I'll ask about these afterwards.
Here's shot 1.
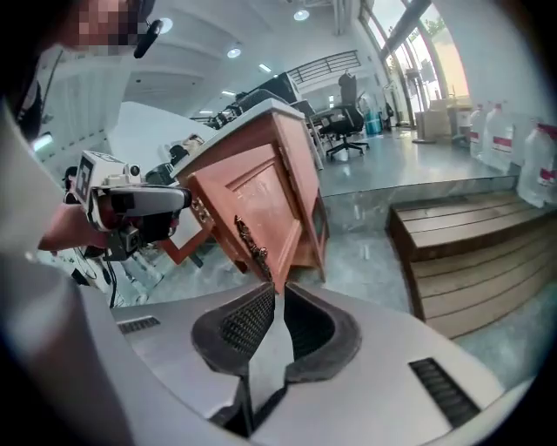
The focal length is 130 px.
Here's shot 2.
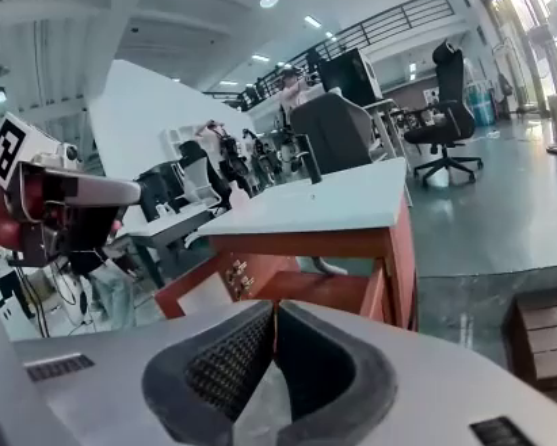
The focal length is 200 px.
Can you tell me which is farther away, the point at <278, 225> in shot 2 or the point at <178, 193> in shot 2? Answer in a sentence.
Checking the point at <278, 225> in shot 2 against the point at <178, 193> in shot 2, the farther from the camera turns out to be the point at <178, 193> in shot 2.
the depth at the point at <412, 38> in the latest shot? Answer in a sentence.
Looking through the camera, the point at <412, 38> in the latest shot is about 337.6cm away.
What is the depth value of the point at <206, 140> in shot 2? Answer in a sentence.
Seen from the camera, the point at <206, 140> in shot 2 lies at a depth of 396.3cm.
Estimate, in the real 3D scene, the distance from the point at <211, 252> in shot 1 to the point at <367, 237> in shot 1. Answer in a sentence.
The distance separating the point at <211, 252> in shot 1 and the point at <367, 237> in shot 1 is roughly 146.1cm.
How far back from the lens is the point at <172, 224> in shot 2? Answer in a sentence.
The depth at the point at <172, 224> in shot 2 is 114.5cm.
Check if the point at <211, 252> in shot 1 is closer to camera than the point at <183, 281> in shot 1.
no
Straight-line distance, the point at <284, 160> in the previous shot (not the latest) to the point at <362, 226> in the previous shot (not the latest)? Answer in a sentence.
The estimated distance from the point at <362, 226> in the previous shot (not the latest) to the point at <284, 160> in the previous shot (not the latest) is 71.4cm.
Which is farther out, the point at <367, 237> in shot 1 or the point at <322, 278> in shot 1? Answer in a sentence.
When the point at <367, 237> in shot 1 and the point at <322, 278> in shot 1 are compared by camera distance, the farther is the point at <367, 237> in shot 1.
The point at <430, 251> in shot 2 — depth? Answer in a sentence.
The distance between the lens and the point at <430, 251> in shot 2 is 83.1cm.
